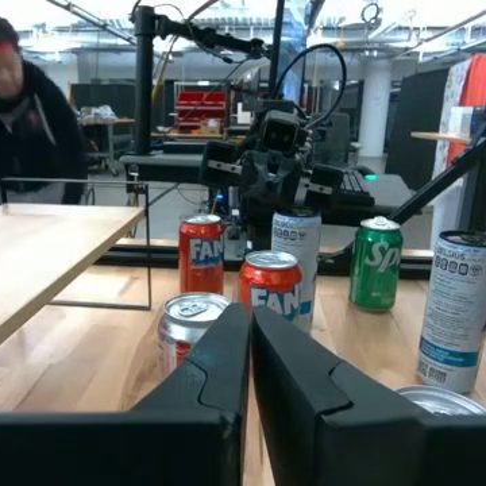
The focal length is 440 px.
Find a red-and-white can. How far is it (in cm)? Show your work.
Location: (201, 230)
Endpoints: (178, 254), (223, 254)
Size in pixels = 223 - 178 = 45 px
Physical size ≈ 6.3 cm
Distance from the camera = focal length × physical size / size in pixels = 440 × 6.3 / 45 = 61.6 cm
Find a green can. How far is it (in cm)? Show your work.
Location: (378, 235)
Endpoints: (370, 309), (381, 216)
Size in pixels = √((381 - 370)² + (309 - 216)²) = 94 px
Physical size ≈ 12.9 cm
Distance from the camera = focal length × physical size / size in pixels = 440 × 12.9 / 94 = 60.4 cm
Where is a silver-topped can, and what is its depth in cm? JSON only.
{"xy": [196, 308], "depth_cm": 33.7}
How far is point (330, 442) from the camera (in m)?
0.06
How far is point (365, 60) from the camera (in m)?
4.82
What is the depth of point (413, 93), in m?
4.71
